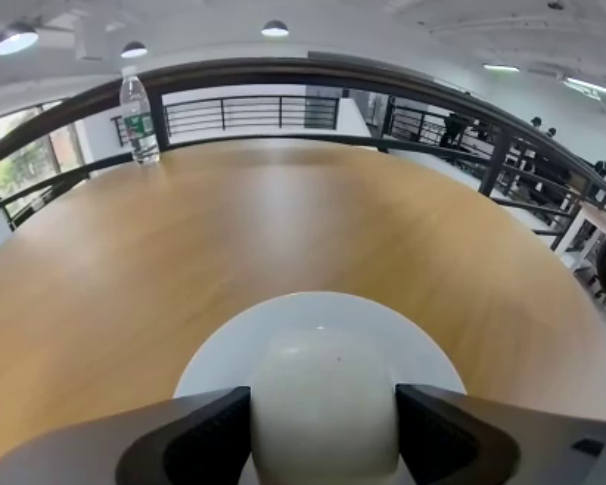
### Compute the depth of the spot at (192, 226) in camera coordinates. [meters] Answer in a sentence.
Measured from the camera, the spot at (192, 226) is 0.234 meters away.

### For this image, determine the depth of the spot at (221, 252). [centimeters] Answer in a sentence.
The spot at (221, 252) sits 19.7 centimeters from the camera.

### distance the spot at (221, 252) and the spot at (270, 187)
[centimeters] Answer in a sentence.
distance from the spot at (221, 252) to the spot at (270, 187) is roughly 15.4 centimeters

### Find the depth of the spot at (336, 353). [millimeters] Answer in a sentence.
The spot at (336, 353) is at a depth of 85 millimeters.

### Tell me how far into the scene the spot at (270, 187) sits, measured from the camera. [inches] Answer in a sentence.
The estimated depth of the spot at (270, 187) from the camera is 12.6 inches.

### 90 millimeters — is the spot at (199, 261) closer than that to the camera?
Nope.

